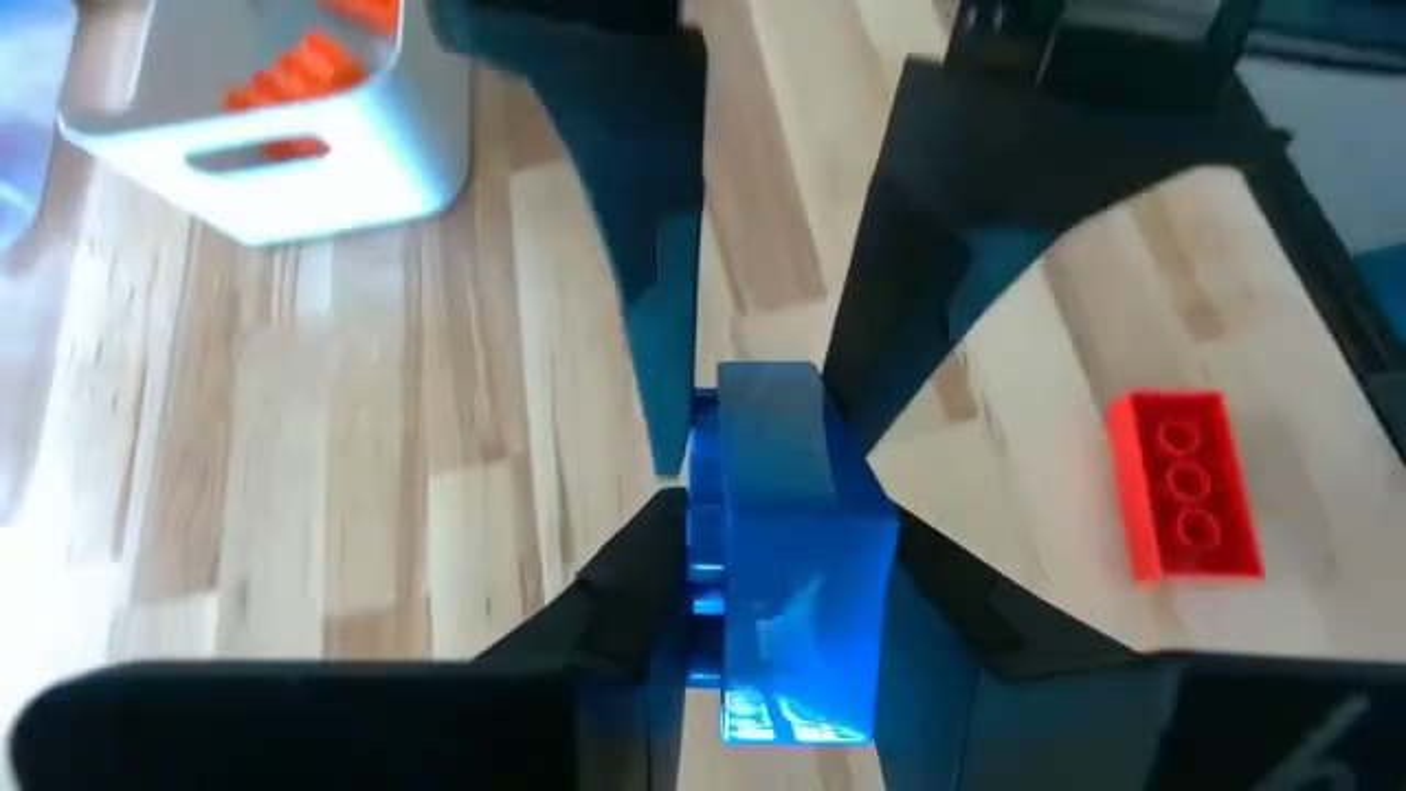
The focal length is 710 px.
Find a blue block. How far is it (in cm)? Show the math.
Position in the image: (807, 528)
Edges: (723, 555), (895, 549)
Apparent size = sqrt((895 - 723)**2 + (555 - 549)**2) = 172 px
Actual size ~ 1.9 cm
Depth = focal length * actual size / apparent size = 710 * 1.9 / 172 = 7.8 cm
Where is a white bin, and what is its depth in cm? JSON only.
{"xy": [387, 176], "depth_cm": 30.5}
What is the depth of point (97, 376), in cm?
32.2
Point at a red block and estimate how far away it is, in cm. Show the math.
Position in the image: (1189, 524)
Edges: (1164, 392), (1199, 576)
Apparent size = sqrt((1199 - 1164)**2 + (576 - 392)**2) = 187 px
Actual size ~ 6.1 cm
Depth = focal length * actual size / apparent size = 710 * 6.1 / 187 = 23.2 cm
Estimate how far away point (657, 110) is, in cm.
10.0
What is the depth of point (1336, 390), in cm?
25.6
